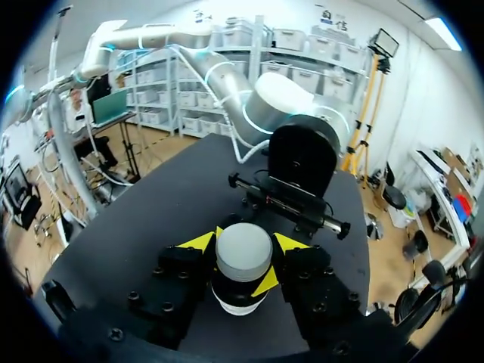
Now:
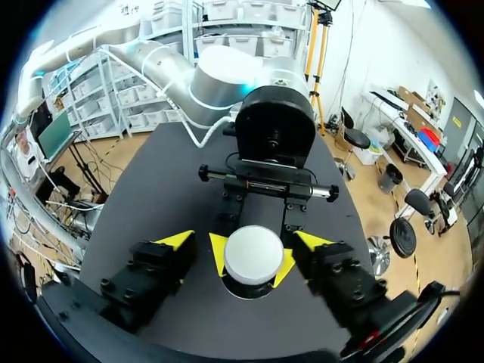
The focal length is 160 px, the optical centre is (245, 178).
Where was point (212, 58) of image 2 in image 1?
[268, 83]
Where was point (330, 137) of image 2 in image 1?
[369, 191]
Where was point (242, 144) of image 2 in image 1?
[272, 162]
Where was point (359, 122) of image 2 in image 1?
[401, 182]
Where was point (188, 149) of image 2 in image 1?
[229, 161]
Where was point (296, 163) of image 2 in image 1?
[316, 192]
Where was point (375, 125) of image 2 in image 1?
[415, 187]
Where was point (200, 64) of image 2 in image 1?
[256, 86]
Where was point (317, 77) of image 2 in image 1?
[369, 127]
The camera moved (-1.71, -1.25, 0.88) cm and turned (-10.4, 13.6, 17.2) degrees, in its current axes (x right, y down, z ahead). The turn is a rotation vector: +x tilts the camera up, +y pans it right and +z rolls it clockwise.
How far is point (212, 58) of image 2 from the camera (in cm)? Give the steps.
Match in image 1: (268, 83)
Lens distortion: too large to triangulate
Depth ~ 20.3 cm
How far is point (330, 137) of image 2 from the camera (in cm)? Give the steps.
Match in image 1: (369, 191)
Lens distortion: too large to triangulate
Depth ~ 204.9 cm
